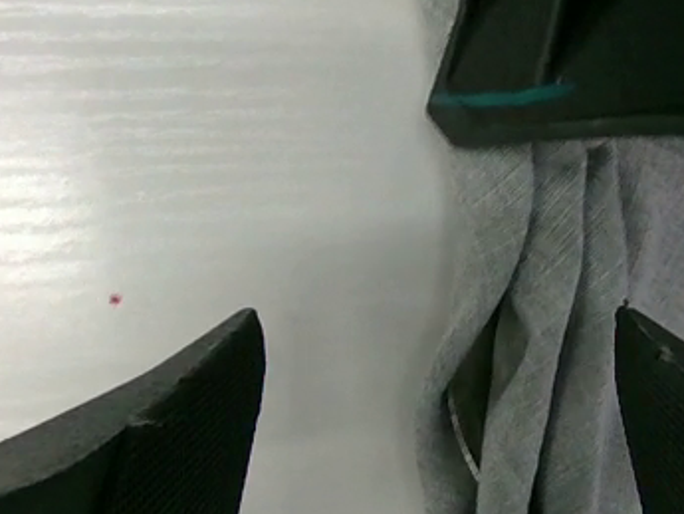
what depth is the point at column 232, row 34 at
Report lengths in millimeters. Tell me briefly.
Answer:
Estimated at 168 millimetres.
what depth is the point at column 486, row 16 at
Report lengths in millimeters. Tell me briefly.
Answer:
Estimated at 141 millimetres.
what depth is the point at column 389, row 306 at
Report lengths in millimeters. Tell me briefly.
Answer:
Estimated at 189 millimetres.
what depth is the point at column 669, row 143 at
Report lengths in millimeters. Tell me briefly.
Answer:
Estimated at 186 millimetres.
what depth is the point at column 167, row 272 at
Report lengths in millimeters. Tell me briefly.
Answer:
Estimated at 178 millimetres.
what depth is the point at column 232, row 62 at
Report lengths in millimeters. Tell me briefly.
Answer:
Estimated at 169 millimetres.
